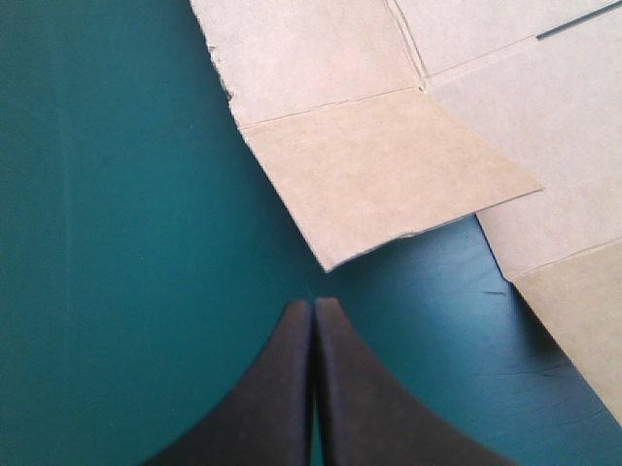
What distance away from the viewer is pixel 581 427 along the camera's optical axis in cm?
21.4

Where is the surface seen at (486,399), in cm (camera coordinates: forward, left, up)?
(22.3, -8.3, -8.8)

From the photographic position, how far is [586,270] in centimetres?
22.0

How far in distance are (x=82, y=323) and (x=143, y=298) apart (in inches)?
1.51

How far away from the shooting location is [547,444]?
0.710ft

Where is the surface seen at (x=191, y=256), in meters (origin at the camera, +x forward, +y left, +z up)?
(0.259, 0.062, -0.026)

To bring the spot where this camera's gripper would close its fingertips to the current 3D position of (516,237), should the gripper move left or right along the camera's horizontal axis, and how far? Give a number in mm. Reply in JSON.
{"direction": "right", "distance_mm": 97}

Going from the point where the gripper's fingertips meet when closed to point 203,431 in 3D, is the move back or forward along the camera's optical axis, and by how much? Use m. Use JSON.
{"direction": "back", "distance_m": 0.054}

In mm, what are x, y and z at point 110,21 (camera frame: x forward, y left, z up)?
(288, 117, 111)

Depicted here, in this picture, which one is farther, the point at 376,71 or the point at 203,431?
the point at 376,71

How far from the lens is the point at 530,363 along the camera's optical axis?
0.727 feet

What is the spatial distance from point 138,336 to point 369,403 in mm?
215

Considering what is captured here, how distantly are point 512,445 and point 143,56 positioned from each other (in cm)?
27.8

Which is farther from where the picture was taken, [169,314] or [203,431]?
[169,314]

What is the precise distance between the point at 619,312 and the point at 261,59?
0.208 m

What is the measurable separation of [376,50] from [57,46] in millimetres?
191

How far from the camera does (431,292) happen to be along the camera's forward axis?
0.766 feet

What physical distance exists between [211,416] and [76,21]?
29.2cm

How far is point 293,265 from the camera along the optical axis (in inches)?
9.77

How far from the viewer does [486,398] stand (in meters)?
0.223

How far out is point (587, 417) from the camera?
21.4cm

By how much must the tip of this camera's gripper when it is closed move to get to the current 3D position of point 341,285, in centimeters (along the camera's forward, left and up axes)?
(12.2, -1.6, -0.7)

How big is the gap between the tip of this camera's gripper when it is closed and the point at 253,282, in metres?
0.135

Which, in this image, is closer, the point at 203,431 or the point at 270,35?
the point at 203,431

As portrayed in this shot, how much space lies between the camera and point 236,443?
6.3 cm
